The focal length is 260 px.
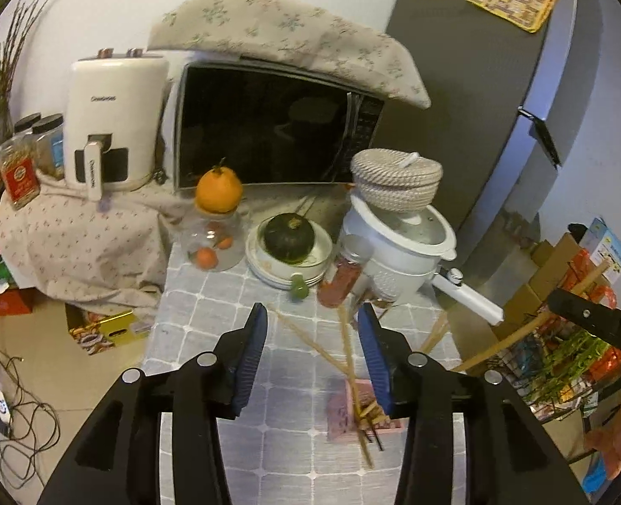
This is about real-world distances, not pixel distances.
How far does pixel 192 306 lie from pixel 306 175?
377mm

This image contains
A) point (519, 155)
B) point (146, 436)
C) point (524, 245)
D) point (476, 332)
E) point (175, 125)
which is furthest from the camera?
point (524, 245)

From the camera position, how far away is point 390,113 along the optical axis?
0.744m

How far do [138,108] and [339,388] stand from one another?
24.72 inches

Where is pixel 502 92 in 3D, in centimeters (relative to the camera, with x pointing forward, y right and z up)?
(41.4, 46.5, 38.5)

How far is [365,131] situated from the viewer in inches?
22.45

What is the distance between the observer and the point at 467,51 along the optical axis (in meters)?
0.445

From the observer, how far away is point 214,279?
0.481 metres

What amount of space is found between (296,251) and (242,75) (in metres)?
0.338

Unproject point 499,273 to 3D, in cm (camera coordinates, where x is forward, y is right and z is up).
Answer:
(146.3, 130.8, -15.7)

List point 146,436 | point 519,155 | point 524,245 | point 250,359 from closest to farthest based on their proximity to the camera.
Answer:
point 146,436
point 250,359
point 519,155
point 524,245

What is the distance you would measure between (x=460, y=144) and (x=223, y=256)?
25.48 inches

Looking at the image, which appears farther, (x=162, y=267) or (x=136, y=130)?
(x=162, y=267)

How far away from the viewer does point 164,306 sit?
0.410 m

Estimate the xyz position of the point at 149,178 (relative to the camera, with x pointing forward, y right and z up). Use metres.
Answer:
(0.496, -0.368, 0.167)

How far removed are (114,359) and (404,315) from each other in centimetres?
78.2

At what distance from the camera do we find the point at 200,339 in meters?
0.383

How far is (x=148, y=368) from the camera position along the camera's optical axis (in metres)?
0.317

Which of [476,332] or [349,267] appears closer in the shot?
[349,267]

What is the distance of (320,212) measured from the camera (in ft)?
2.362

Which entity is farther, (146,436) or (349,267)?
(349,267)

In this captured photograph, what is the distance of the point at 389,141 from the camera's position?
0.771m

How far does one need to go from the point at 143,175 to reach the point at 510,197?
33.80 inches
